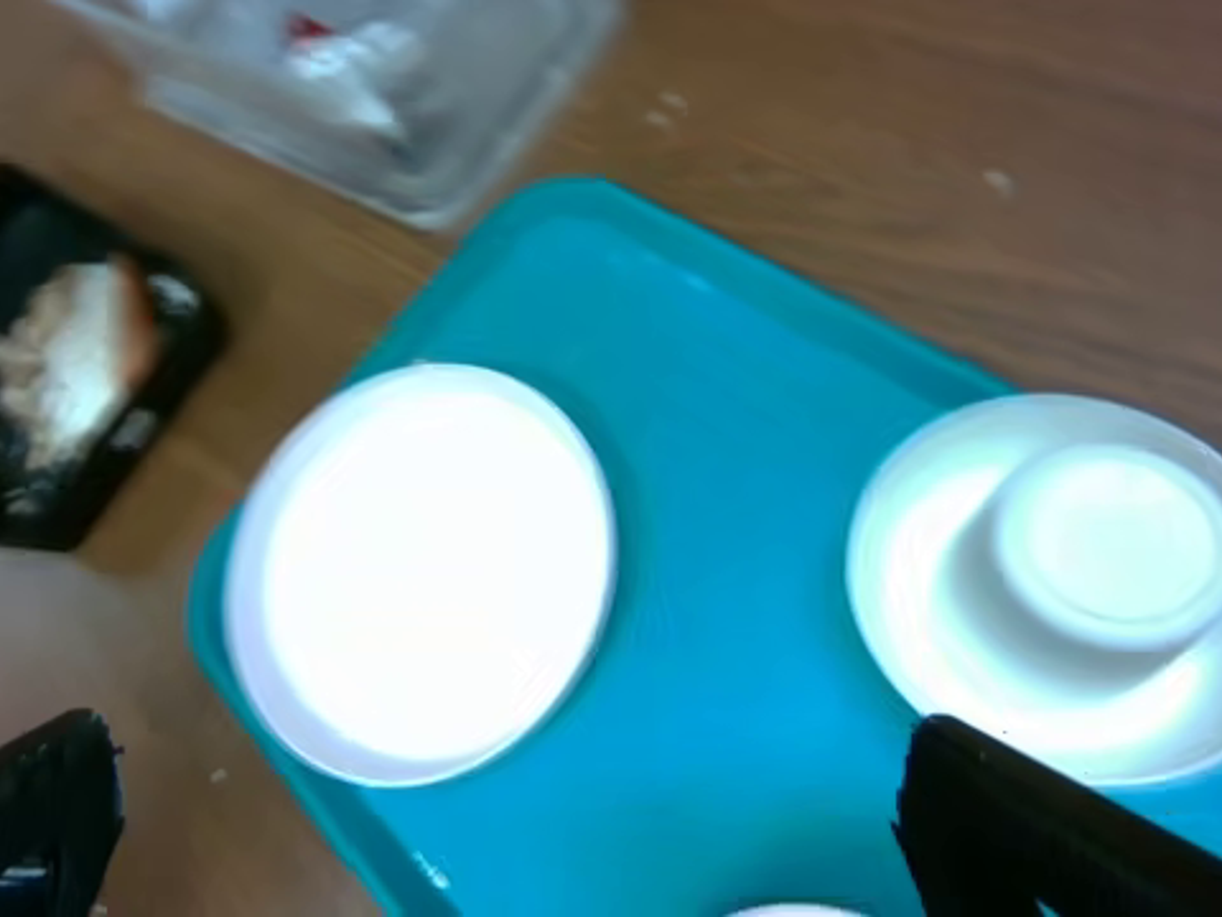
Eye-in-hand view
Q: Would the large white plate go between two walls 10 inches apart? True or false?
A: true
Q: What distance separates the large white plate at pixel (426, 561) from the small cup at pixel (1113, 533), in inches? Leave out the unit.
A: 10.0
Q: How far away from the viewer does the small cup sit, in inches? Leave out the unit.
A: 8.4
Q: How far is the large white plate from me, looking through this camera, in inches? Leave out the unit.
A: 14.7
